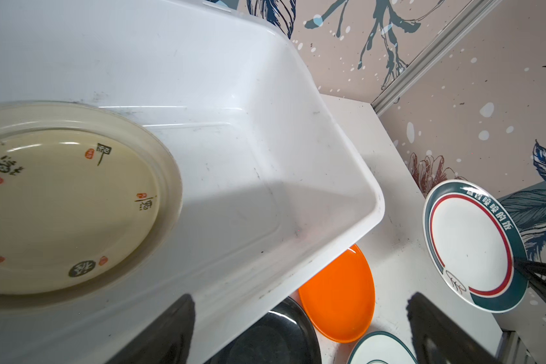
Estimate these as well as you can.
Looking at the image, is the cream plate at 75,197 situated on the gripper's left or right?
Left
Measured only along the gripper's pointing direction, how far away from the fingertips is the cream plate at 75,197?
5 inches
